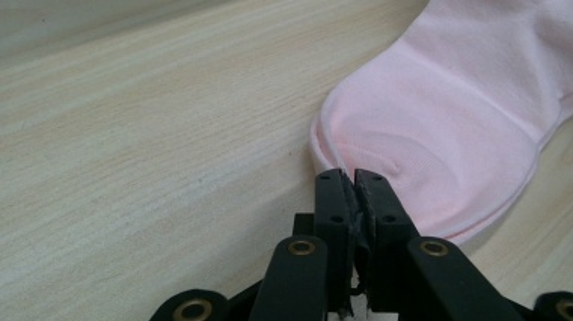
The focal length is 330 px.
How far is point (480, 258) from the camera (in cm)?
11.0
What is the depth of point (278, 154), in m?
0.122
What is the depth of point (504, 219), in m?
0.123
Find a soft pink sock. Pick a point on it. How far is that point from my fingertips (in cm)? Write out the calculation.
Where the fingertips would meet: at (349, 199), depth ≈ 11.2 cm
Soft pink sock: at (445, 115), depth ≈ 13.6 cm
Forward = object depth - fingertip depth = 13.6 - 11.2 = 2.4 cm
Right of the fingertips ≈ 4.2 cm
Down from the fingertips ≈ -3.4 cm
Total distance = sqrt(forward^2 + right^2 + down^2) = sqrt(2.4^2 + 4.2^2 + (-3.4)^2) = 5.9 cm
